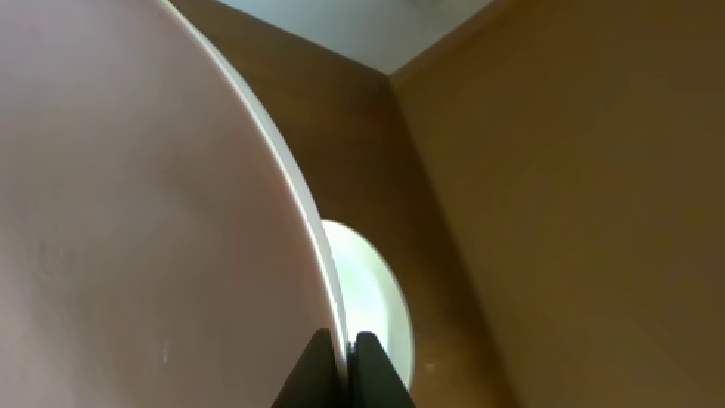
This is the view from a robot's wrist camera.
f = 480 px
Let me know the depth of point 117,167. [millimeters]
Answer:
110
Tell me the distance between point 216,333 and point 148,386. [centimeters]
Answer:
3.0
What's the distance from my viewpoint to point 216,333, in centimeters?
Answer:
11.3
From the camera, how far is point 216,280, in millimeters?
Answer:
109
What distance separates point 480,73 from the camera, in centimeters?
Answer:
72.6
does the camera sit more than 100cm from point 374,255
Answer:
no
